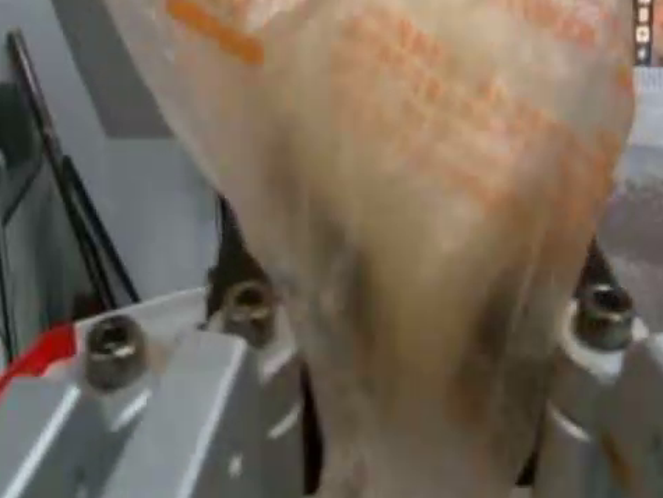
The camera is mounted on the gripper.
distance camera the spot at [652, 260]
Give it in centimeters. Roughly is fine. Reply in plain English. Its depth is about 23cm.
Identify the one closer to the camera: the spot at [99, 249] or the spot at [27, 155]. Reply in plain English. The spot at [27, 155] is closer to the camera.
From the camera, how far is the spot at [656, 195]? Give it in centimeters. Roughly is fine. Reply in plain English. I'd estimate 23cm.
What's the camera's distance to the spot at [131, 129]? Give it in centimeters. Roughly is fine. Reply in plain English. The spot at [131, 129] sits about 177cm away.
How far off is the spot at [56, 163] from the spot at [67, 183]? Give it in centimeters. Roughly is fine. Reply in plain English. Just about 7cm.
Tell me the distance from the viewpoint to the spot at [56, 163]. Give it in centimeters. Roughly is fine. Reply in plain English. I'd estimate 253cm.
Is the camera more than 100cm away from the spot at [67, 183]? yes
how far is it the spot at [131, 129] to the spot at [27, 155]
Give it in centimeters. Roughly is fine. Reply in plain English. Looks like 80cm.
